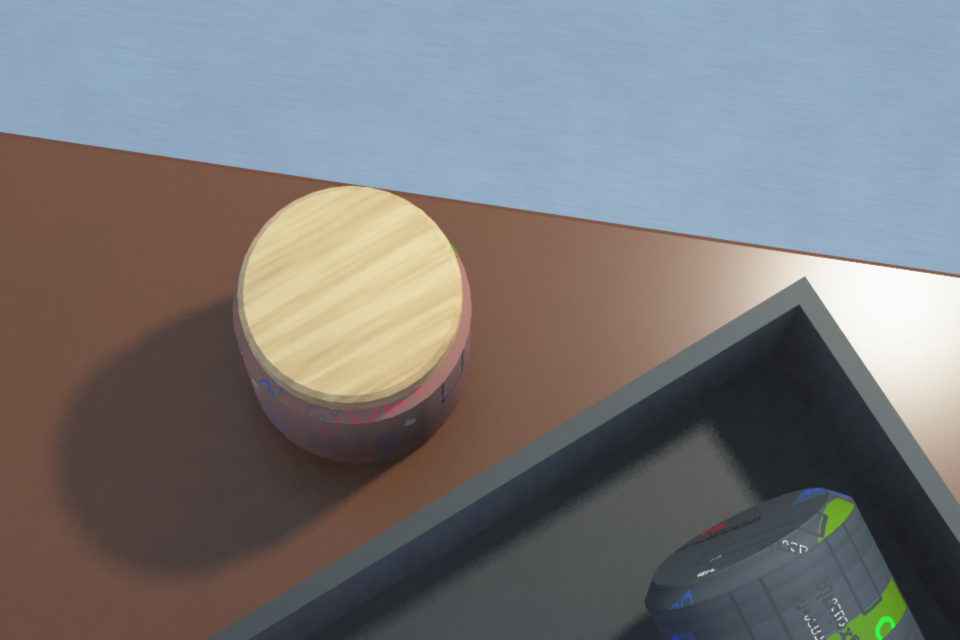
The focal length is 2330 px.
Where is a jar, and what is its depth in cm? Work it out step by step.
Pixel: (354, 323)
Opposite edges: (241, 353), (470, 295)
Size in the image = √((470 − 241)² + (353 − 295)²) = 236 px
Real size ≈ 7.9 cm
Depth = focal length × real size ÷ size in the image = 2330 × 7.9 ÷ 236 = 78.0 cm
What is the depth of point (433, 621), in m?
0.828
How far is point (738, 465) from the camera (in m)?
0.844
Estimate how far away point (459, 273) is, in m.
0.767
